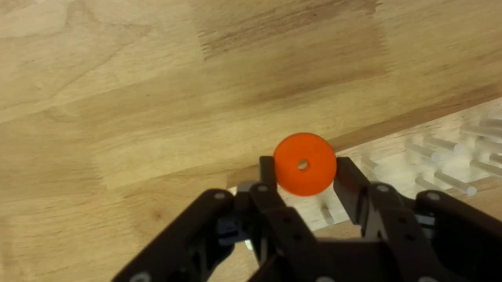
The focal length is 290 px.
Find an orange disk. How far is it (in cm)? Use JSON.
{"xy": [304, 155], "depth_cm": 16.1}
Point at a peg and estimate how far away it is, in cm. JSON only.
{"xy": [452, 181], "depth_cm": 20.4}
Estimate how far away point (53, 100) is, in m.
0.23
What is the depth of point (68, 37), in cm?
22.2
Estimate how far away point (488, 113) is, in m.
0.21
